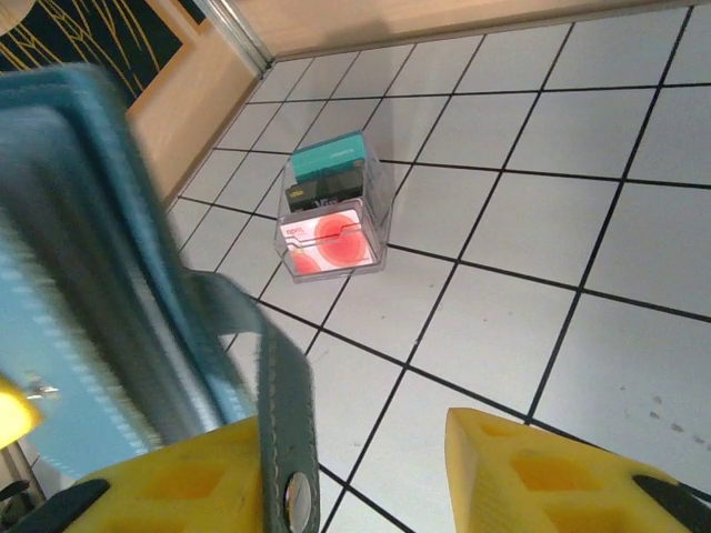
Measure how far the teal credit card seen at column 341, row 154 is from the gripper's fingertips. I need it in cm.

approx. 36.7 cm

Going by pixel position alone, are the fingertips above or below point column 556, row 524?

above

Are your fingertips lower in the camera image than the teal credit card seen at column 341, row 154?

yes

